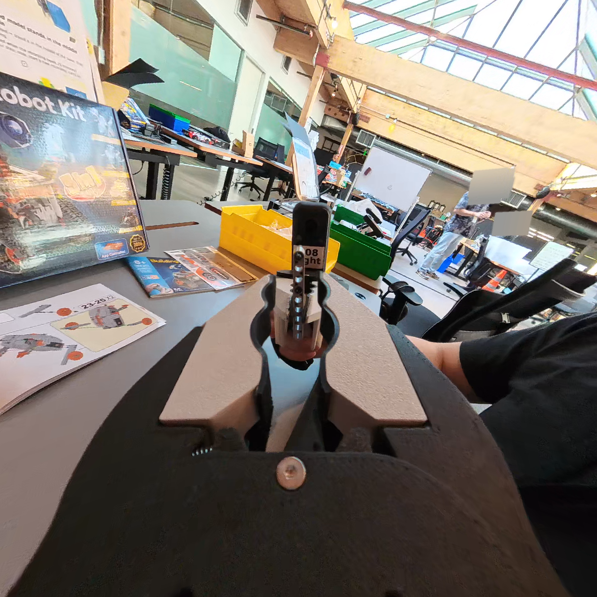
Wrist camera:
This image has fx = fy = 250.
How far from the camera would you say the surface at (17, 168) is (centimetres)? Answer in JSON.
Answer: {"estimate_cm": 28.9}
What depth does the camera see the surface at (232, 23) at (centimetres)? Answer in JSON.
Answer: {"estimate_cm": 460.3}
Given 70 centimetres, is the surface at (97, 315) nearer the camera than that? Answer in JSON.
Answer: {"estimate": true}
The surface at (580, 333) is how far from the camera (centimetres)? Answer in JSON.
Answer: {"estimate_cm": 27.1}
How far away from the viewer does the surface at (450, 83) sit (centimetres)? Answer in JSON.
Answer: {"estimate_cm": 473.3}
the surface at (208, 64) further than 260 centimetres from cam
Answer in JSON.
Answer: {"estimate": true}
